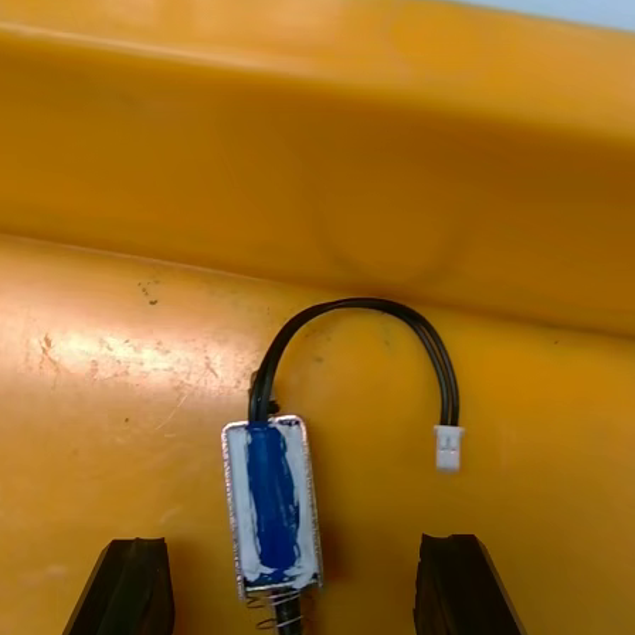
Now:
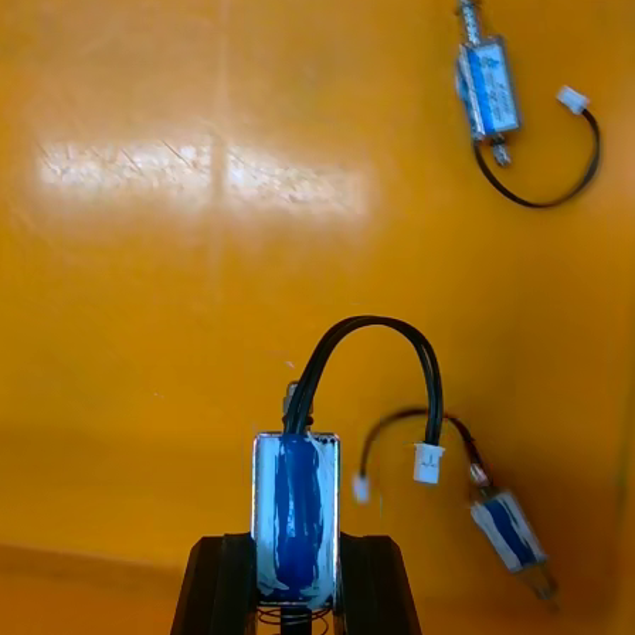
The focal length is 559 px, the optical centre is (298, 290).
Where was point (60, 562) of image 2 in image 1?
out of view
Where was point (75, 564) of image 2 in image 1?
out of view
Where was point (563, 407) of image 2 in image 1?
out of view
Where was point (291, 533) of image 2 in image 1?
moved
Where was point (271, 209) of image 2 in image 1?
out of view
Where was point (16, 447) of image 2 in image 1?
out of view
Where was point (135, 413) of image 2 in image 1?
out of view
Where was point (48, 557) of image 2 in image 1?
out of view
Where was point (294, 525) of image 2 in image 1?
moved
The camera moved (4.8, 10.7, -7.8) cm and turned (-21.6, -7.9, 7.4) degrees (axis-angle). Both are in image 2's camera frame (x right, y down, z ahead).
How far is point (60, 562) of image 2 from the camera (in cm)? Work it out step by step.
In image 1: out of view, so can't triangulate
Estimated depth: about 22.6 cm
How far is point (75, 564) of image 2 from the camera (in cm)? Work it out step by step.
In image 1: out of view, so can't triangulate
Estimated depth: about 22.6 cm
